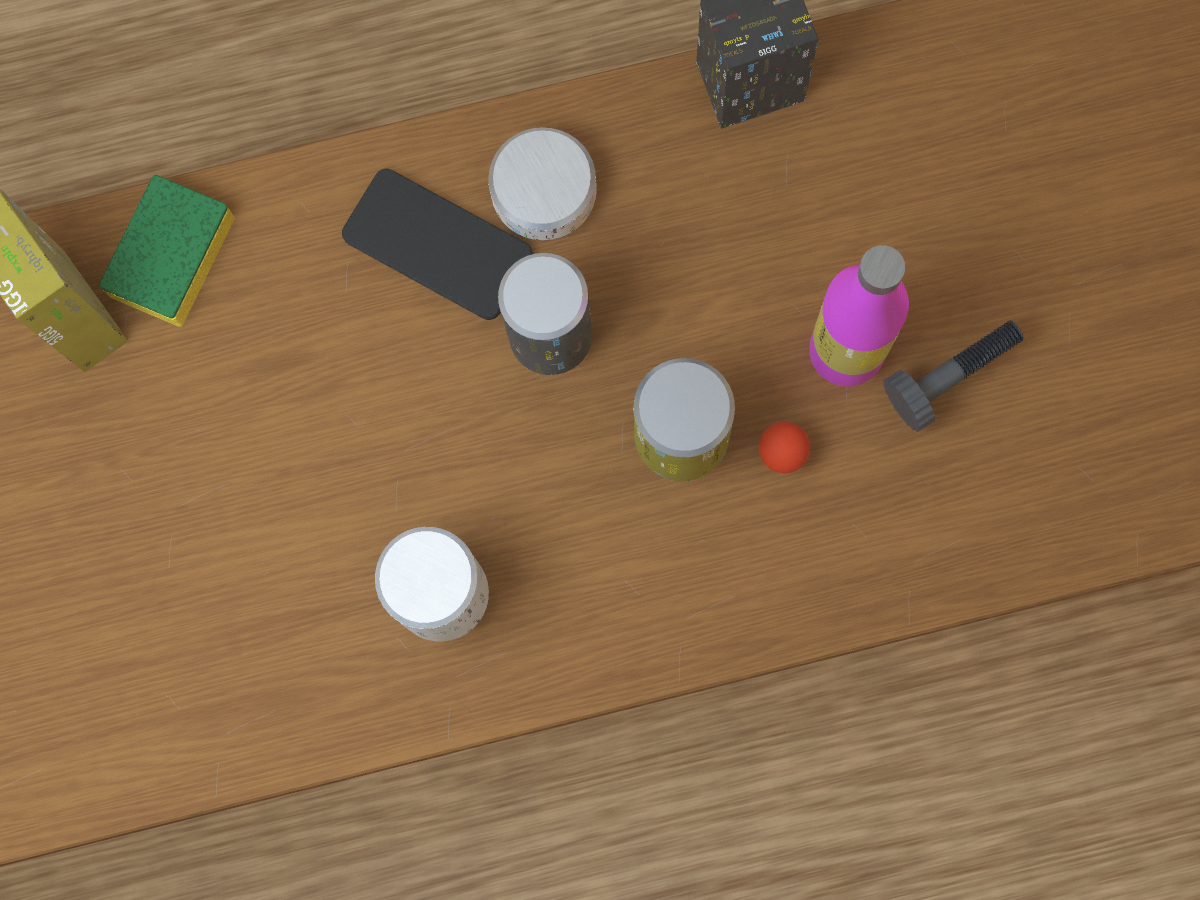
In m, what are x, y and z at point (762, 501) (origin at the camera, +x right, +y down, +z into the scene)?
(0.127, 0.040, 1.482)

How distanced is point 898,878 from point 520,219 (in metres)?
1.031

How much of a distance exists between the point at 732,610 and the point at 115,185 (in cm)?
121.0

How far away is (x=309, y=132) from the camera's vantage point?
2.353 m

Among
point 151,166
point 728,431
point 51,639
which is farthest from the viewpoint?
point 151,166

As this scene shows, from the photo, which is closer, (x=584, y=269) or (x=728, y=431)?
(x=728, y=431)

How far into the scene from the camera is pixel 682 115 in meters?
1.543

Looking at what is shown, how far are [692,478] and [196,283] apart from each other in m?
0.422

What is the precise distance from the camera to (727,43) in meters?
1.419

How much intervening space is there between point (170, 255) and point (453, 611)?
0.381 metres

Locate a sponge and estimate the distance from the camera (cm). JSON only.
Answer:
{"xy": [167, 250], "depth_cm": 149.8}

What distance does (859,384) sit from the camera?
4.911ft

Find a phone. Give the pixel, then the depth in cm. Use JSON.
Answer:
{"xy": [433, 242], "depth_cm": 151.9}

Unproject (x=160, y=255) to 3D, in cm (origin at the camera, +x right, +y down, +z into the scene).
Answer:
(-34.6, -15.3, 149.7)

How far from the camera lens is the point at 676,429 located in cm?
138.2

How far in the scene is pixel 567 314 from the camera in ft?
4.554

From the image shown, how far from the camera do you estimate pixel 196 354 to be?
1.515m

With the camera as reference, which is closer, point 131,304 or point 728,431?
point 728,431

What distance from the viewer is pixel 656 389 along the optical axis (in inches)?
54.65
